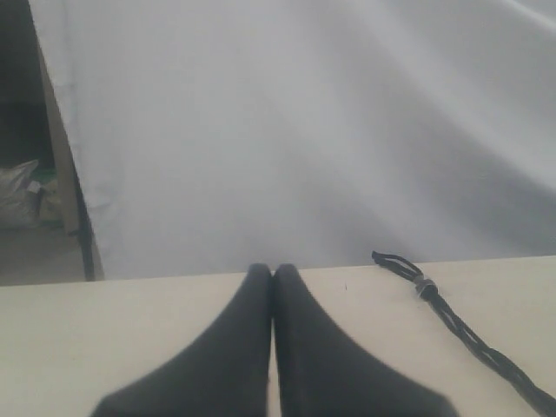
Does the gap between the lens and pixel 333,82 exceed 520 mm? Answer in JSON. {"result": true}
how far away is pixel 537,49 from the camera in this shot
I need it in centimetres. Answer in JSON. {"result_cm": 77.2}
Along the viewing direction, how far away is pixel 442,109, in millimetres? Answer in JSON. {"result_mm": 794}
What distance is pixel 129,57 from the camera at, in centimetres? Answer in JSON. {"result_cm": 73.5}
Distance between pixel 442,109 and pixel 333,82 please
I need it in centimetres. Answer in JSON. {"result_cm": 21.1}
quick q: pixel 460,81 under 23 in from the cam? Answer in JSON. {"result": false}
